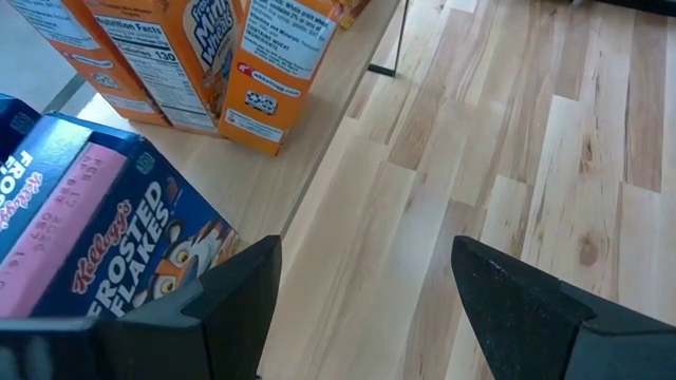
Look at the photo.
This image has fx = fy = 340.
range to pixel [59, 89]: 159.6 cm
distance from camera to the blue boxes at [86, 243]: 10.6 cm
pixel [560, 233] distance from viewpoint: 37.3 cm
depth excess of pixel [513, 101] over pixel [106, 114]: 17.9 cm
camera range to pixel [485, 91]: 45.4 cm
